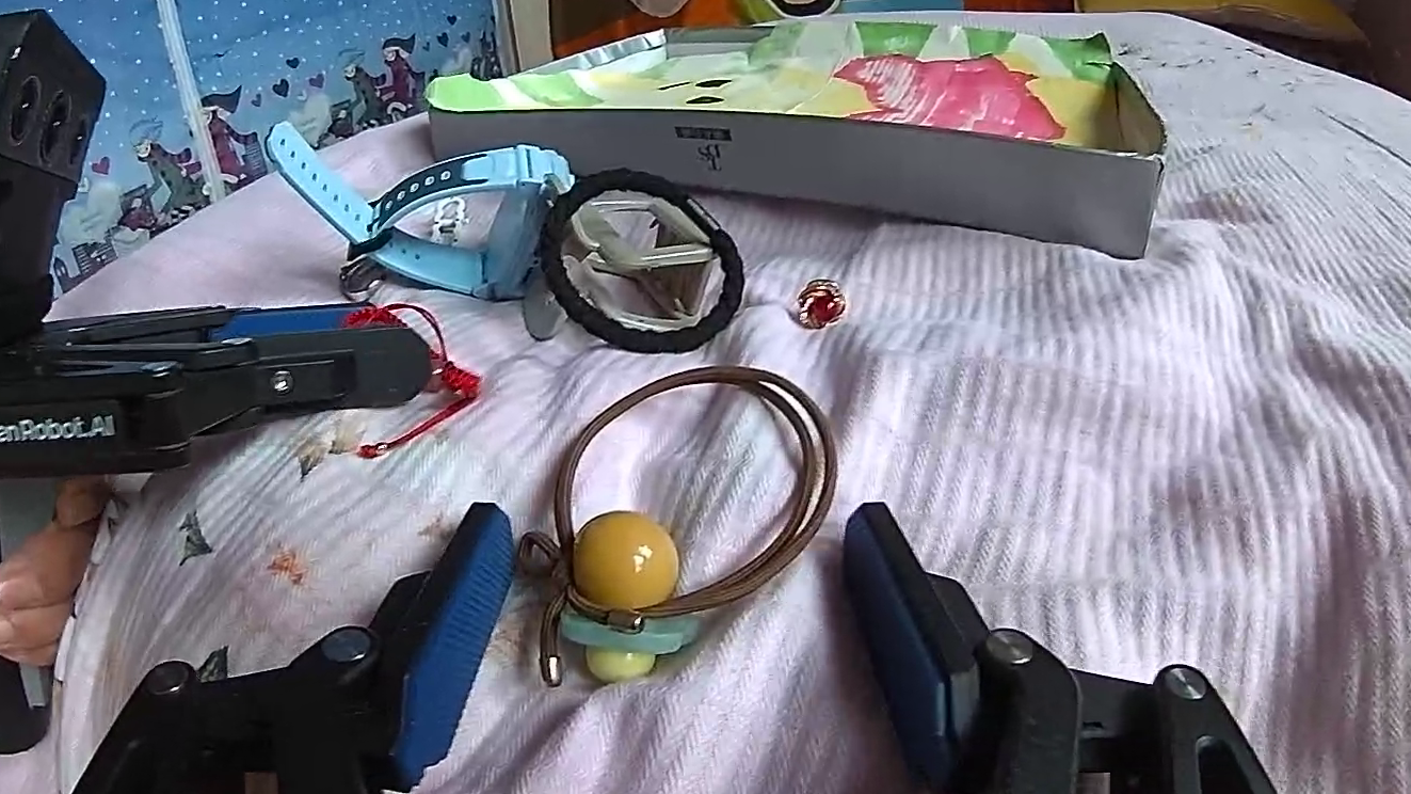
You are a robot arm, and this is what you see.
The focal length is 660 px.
Is the yellow bead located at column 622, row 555 under 4 cm wide? (Y/N)
Y.
With respect to the camera, is the small red charm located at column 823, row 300 moved farther or closer when it's brought to the yellow bead?
Closer.
To place the yellow bead at the small red charm, would a person move it down or up in the picture?
Up.
